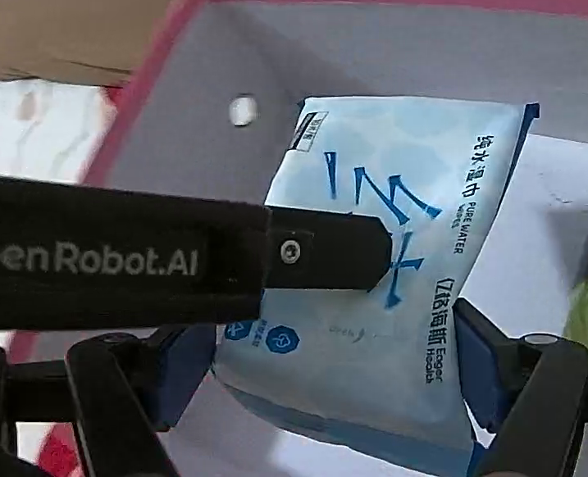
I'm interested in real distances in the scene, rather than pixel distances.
How far are the point at column 177, row 311 and the point at column 401, row 389 from each other? A rough figure will do.
Answer: about 0.06 meters
The point at column 72, row 88 is how far from the camera? A rough figure will do.
Answer: about 0.49 meters
Quick one: depth of the point at column 388, row 433? A rough figure will do.
Answer: about 0.13 meters
how far behind the point at column 198, row 233, depth-wise, is the point at column 401, row 389? A rough figure will do.
Answer: about 0.04 meters
Work out how far the point at column 177, row 311 is from the camera's viewpoint. A rough figure will do.
Answer: about 0.09 meters
